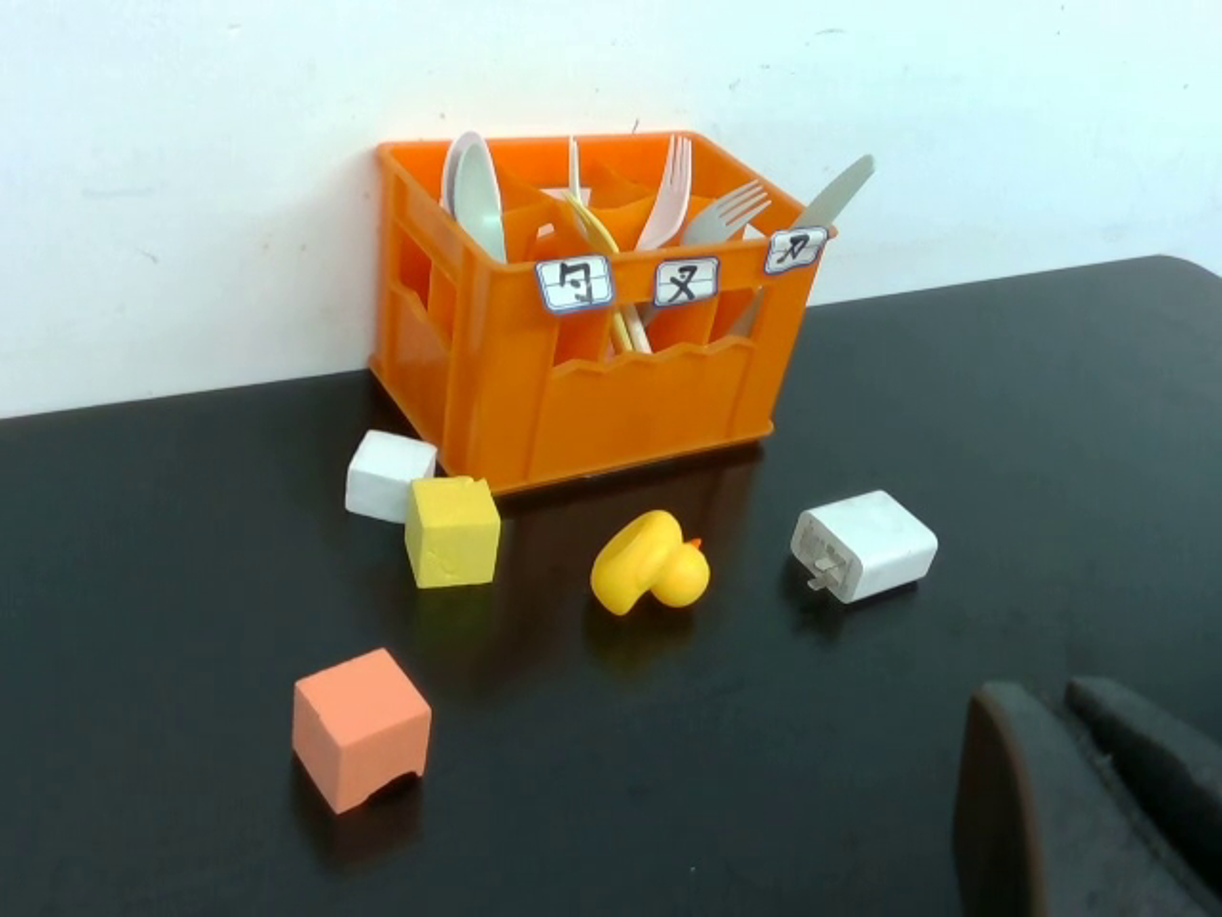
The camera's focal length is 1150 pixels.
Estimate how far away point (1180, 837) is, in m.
0.088
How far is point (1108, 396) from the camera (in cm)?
78.5
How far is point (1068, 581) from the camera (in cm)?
60.8
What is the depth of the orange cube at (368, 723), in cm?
44.3
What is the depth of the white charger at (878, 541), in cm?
56.6
